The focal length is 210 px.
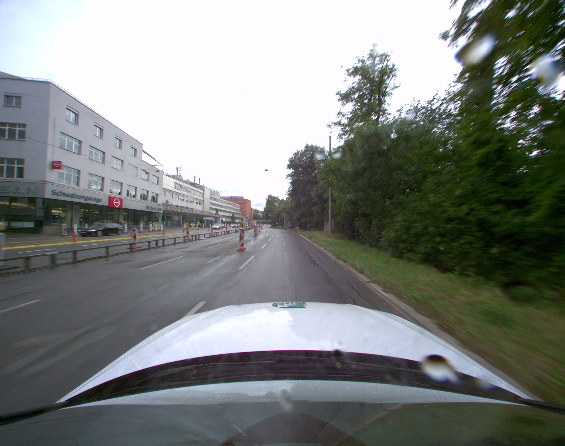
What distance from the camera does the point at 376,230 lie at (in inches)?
417

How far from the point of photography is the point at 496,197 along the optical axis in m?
6.17

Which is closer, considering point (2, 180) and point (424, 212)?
point (424, 212)

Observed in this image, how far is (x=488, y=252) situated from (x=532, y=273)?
110 cm

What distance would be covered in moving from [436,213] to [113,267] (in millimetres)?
11815

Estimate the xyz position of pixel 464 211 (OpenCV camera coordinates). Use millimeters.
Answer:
(6503, -361, 7717)

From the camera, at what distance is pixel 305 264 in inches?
312

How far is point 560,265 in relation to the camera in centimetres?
505

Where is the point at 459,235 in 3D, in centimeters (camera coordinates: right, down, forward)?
(546, 41, 665)

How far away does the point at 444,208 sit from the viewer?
23.1 ft

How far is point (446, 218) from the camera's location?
7.05m

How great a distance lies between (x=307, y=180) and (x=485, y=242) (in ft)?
84.8

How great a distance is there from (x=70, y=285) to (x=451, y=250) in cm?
1087

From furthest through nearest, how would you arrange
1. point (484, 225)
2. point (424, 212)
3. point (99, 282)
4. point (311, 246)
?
1. point (311, 246)
2. point (424, 212)
3. point (484, 225)
4. point (99, 282)

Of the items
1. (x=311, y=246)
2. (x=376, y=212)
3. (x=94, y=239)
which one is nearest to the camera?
(x=376, y=212)

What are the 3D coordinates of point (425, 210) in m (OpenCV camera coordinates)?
(5.07, -0.39, 7.70)

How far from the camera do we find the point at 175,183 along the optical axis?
3009 inches

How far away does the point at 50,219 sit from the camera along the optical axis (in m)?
23.9

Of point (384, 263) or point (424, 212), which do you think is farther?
point (424, 212)

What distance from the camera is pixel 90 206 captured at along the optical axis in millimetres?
29688

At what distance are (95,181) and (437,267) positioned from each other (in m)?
41.0

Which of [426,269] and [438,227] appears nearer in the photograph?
[426,269]

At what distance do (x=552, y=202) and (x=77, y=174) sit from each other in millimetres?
41180
